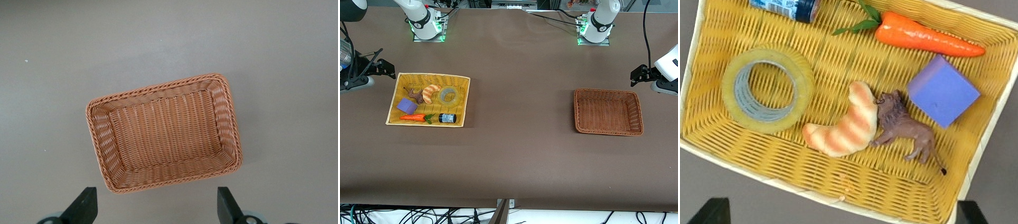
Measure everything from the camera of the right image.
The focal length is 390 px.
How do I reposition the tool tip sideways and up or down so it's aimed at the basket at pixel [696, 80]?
left by 8.4 inches, then up by 0.3 inches

